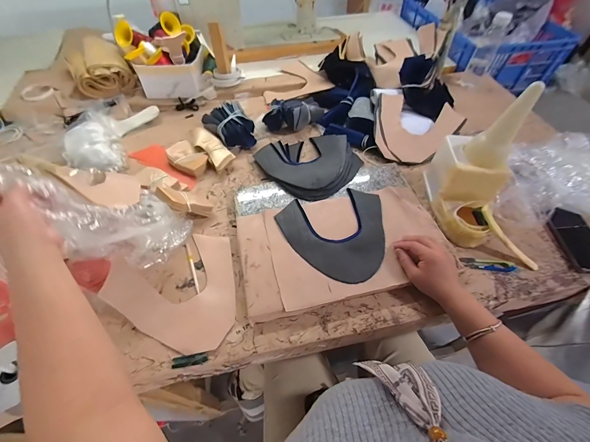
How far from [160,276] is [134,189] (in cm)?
17.4

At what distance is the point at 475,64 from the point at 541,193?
548 mm

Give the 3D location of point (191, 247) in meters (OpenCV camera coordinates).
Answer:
(-0.207, 0.054, 0.559)

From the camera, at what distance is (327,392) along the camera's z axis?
314mm

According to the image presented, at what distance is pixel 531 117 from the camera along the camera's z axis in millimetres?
777

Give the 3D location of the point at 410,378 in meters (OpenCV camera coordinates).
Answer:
(0.124, 0.170, 0.304)

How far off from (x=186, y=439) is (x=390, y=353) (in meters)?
0.801

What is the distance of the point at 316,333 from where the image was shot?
18.47 inches

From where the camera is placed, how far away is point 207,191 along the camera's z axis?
25.67 inches

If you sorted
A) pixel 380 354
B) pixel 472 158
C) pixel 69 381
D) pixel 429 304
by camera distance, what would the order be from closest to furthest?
pixel 69 381 < pixel 429 304 < pixel 472 158 < pixel 380 354

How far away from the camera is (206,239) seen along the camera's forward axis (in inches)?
22.64

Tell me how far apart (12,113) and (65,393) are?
0.899 meters

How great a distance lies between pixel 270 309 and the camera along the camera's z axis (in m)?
0.469

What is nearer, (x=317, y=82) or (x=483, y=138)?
(x=483, y=138)

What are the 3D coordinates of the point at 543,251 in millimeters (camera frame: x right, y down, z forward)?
(500, 61, 570)

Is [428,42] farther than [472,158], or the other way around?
[428,42]

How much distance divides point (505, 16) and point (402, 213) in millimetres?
691

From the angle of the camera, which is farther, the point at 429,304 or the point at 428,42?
the point at 428,42

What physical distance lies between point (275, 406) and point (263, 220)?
361 millimetres

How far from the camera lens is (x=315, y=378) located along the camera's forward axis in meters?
0.572

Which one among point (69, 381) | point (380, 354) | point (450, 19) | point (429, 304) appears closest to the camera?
point (69, 381)

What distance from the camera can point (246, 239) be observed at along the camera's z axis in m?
0.552

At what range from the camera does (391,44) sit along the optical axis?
92.0 cm
